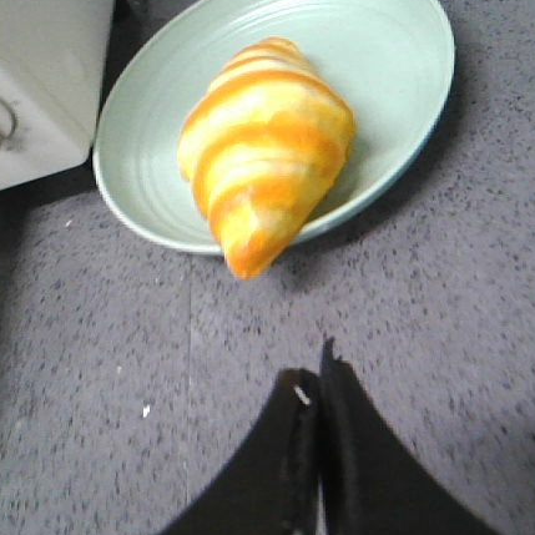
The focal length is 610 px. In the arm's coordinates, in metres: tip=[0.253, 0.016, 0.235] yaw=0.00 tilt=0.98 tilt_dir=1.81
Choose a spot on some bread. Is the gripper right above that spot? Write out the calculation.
Bread: at (266, 139)
Going straight down, the gripper lands at: (446, 522)
Error right in the image ≈ -0.042 m
Error up in the image ≈ 0.137 m
Image right, in the arm's axes = (cos(yaw), sin(yaw)) = (cos(0.00), sin(0.00)) = (1.000, 0.000)
Image up, in the arm's axes = (-sin(yaw), cos(yaw)) = (0.000, 1.000)
Move = error right * image right + error up * image up = -0.042 * (1.000, 0.000) + 0.137 * (0.000, 1.000) = (-0.042, 0.137) m
New position = tip + move = (0.253, 0.016) + (-0.042, 0.137) = (0.211, 0.153) m
Distance to move = sqrt((-0.042)^2 + 0.137^2) = 0.143 m
Lined up (within 0.02 m)? 0.143 >= 0.02, so no
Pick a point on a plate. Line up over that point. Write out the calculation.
Plate: at (363, 20)
Going straight down, the gripper lands at: (446, 522)
Error right in the image ≈ -0.007 m
Error up in the image ≈ 0.256 m
Image right, in the arm's axes = (cos(yaw), sin(yaw)) = (cos(0.00), sin(0.00)) = (1.000, 0.000)
Image up, in the arm's axes = (-sin(yaw), cos(yaw)) = (0.000, 1.000)
Move = error right * image right + error up * image up = -0.007 * (1.000, 0.000) + 0.256 * (0.000, 1.000) = (-0.007, 0.256) m
New position = tip + move = (0.253, 0.016) + (-0.007, 0.256) = (0.246, 0.272) m
Distance to move = sqrt((-0.007)^2 + 0.256^2) = 0.256 m
Lined up before moving (within 0.02 m)? 0.256 >= 0.02, so no
